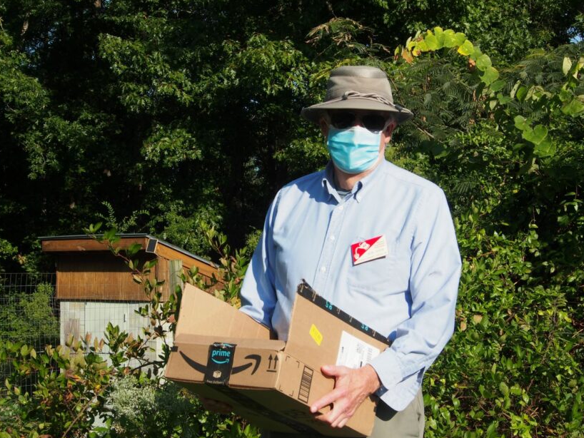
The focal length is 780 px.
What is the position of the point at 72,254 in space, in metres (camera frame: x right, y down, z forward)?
(-3.66, 0.59, 13.16)

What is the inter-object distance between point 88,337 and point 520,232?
2.61 m

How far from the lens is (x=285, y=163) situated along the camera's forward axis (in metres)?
20.6

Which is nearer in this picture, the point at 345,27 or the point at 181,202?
the point at 345,27

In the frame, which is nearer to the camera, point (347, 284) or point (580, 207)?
point (347, 284)

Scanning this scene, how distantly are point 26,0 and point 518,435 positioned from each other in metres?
18.7

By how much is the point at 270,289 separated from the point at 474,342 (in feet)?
4.95

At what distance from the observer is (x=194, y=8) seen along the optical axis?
18527mm

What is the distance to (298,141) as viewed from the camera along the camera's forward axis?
54.4 ft

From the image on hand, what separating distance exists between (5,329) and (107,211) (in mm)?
10143

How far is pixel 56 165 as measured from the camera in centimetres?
1908

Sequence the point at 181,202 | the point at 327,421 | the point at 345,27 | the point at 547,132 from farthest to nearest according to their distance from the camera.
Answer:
the point at 181,202
the point at 345,27
the point at 547,132
the point at 327,421

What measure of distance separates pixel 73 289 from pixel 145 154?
217 inches

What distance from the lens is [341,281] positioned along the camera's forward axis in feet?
7.84

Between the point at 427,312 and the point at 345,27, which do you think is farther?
the point at 345,27

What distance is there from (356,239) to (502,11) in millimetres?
16001

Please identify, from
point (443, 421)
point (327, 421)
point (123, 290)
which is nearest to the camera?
point (327, 421)

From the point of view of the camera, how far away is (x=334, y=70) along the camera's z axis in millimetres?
2696

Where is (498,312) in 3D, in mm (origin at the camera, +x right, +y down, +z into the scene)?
(1068, 482, 4028)

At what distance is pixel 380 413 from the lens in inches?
91.5

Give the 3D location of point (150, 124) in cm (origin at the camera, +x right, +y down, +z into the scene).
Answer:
(-358, -241, 2006)

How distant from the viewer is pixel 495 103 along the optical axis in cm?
517

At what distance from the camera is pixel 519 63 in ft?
22.1
